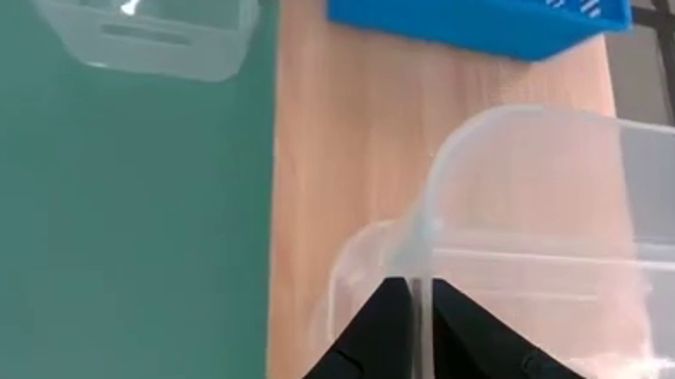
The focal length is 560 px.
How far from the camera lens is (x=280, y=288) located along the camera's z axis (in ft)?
0.822

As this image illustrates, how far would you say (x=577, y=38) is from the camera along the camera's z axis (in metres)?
0.286

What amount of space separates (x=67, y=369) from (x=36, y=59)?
217 millimetres

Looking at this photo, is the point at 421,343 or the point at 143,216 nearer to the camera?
the point at 421,343

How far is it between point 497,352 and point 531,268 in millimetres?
110

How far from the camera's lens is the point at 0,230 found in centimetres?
37.1

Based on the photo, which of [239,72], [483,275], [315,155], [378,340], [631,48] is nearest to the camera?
[378,340]

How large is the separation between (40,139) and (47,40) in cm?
7.7

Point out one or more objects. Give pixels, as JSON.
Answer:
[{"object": "clear basket", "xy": [636, 280]}]

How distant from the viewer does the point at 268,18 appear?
0.467 m

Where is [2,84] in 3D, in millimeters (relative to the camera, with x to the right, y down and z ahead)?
(-228, -71, 401)

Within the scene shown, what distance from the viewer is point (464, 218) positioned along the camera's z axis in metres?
0.159

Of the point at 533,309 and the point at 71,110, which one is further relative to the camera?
the point at 71,110

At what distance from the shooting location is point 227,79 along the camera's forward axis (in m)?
0.441

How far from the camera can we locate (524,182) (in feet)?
0.484

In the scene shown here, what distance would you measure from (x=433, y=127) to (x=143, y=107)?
228 millimetres

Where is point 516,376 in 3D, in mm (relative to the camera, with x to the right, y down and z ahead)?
(21, 22, 65)

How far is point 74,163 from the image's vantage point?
39.5 centimetres
